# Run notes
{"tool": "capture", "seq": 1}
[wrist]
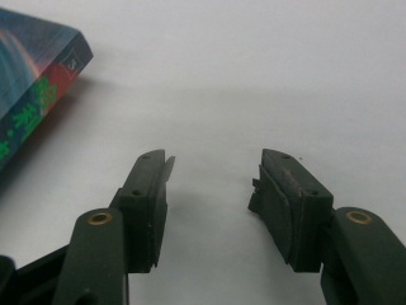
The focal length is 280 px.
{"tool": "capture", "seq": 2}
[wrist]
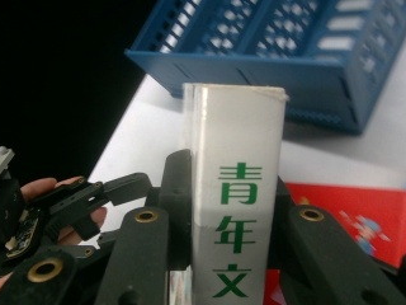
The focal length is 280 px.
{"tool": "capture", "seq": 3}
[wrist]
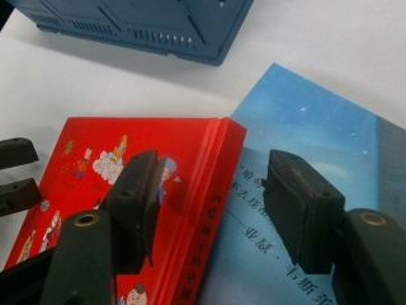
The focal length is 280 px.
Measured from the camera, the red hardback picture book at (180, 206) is 10.6 centimetres away.
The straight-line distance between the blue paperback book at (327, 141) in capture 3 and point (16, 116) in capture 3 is 29.3 centimetres.
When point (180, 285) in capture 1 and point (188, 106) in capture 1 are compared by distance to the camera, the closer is point (180, 285) in capture 1.
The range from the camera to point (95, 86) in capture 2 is 99.9 centimetres.
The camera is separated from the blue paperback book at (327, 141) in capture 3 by 11.3 centimetres.
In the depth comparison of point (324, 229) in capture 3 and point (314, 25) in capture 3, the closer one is point (324, 229) in capture 3.
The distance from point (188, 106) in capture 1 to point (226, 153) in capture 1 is 3.3 centimetres.
